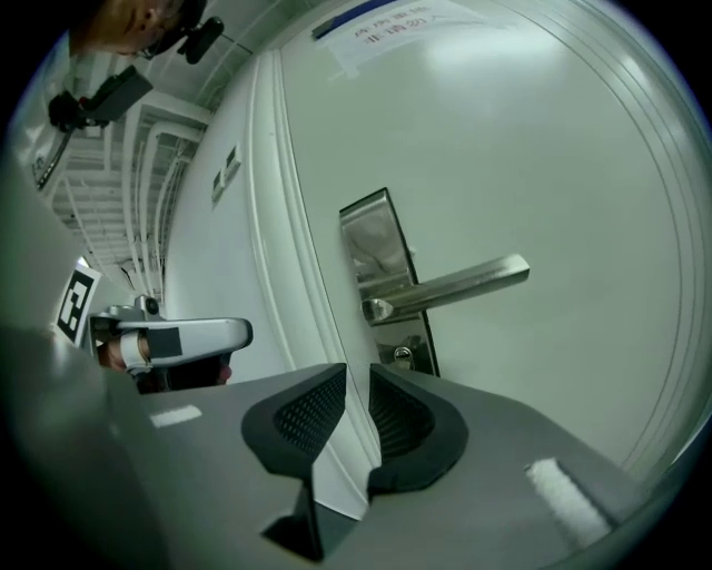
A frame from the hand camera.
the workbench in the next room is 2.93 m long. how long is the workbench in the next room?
it's 2.93 m long.
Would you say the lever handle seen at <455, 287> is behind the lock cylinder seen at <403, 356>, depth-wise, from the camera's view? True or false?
false
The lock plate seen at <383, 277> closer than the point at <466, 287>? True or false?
false
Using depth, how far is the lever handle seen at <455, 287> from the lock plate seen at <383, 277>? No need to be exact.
around 9cm
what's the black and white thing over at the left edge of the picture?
it's a printed square marker with a blocky black and white pattern.
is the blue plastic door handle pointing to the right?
it does point to the right, but it's silvery metal, not blue plastic.
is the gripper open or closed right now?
it's open a bit, with a gap between its two black fingers.
